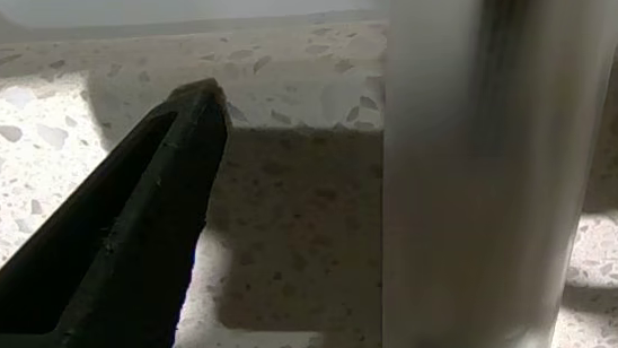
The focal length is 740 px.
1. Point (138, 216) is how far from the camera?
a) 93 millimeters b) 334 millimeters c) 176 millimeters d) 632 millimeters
a
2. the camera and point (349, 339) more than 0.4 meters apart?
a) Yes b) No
b
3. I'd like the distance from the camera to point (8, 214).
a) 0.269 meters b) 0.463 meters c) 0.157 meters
c
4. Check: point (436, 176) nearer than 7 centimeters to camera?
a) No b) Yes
a
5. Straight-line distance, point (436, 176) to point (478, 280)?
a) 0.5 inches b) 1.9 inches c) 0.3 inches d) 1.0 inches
d
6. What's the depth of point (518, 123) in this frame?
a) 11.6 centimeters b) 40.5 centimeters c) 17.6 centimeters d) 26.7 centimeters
a
